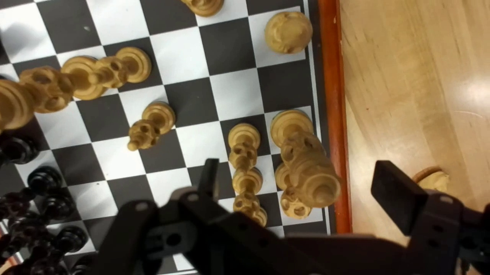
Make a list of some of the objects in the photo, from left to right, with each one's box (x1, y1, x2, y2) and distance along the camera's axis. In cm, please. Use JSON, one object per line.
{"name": "chessboard", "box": [0, 0, 336, 266], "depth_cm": 23.0}
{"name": "black chess piece", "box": [0, 167, 62, 219], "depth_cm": 25.6}
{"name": "black chess piece", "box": [0, 137, 39, 167], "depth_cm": 24.4}
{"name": "black chess piece", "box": [0, 212, 47, 265], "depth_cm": 22.8}
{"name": "wooden chess piece", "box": [0, 66, 73, 133], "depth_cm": 17.2}
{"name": "black chess piece", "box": [30, 226, 88, 275], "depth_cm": 27.9}
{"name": "black chess piece", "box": [39, 193, 75, 225], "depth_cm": 26.6}
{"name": "wooden chess piece", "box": [60, 56, 108, 100], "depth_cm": 21.8}
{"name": "wooden chess piece", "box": [88, 47, 152, 88], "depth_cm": 21.3}
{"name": "wooden chess piece", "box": [127, 102, 175, 151], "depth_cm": 22.8}
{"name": "wooden chess piece", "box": [228, 123, 260, 175], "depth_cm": 23.3}
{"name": "wooden chess piece", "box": [232, 168, 267, 227], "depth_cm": 24.6}
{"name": "wooden chess piece", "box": [265, 12, 313, 54], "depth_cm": 15.2}
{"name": "wooden chess piece", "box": [271, 110, 340, 208], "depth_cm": 14.9}
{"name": "wooden chess piece", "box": [275, 163, 312, 219], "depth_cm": 20.6}
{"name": "wooden chess piece", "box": [412, 166, 450, 193], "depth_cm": 27.4}

